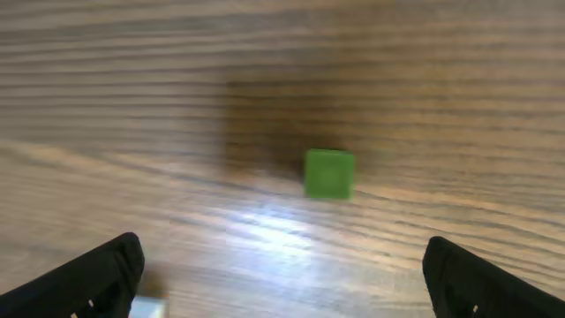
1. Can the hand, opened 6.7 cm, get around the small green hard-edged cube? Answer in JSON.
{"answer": true}
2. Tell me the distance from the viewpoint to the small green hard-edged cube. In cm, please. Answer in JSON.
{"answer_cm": 16.7}
